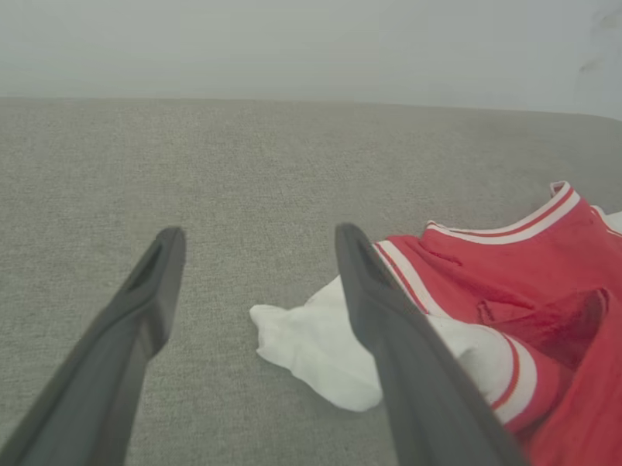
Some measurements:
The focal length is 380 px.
(1) Order the spot at pixel (461, 78) and the spot at pixel (145, 219) by distance to the camera: which is closest? Reply in plain English.
Solution: Closer: the spot at pixel (145, 219)
(2) Is the spot at pixel (193, 319) nearer to the camera than the spot at pixel (258, 179), or the other way round? Reply in plain English.
Solution: The spot at pixel (193, 319) is closest.
(3) The spot at pixel (5, 108) is how far from the camera? (in cm) Reply in plain English.
Solution: The spot at pixel (5, 108) sits about 33.2 cm away.
(4) I'd like to know which is nearer the camera: the spot at pixel (55, 6) or the spot at pixel (124, 221). Reply in plain English.
Solution: That's the spot at pixel (124, 221).
(5) Please give distance of the spot at pixel (193, 319) from the spot at pixel (258, 179). (in cm) Reply in plain English.
Solution: It comes to 13.2 cm.
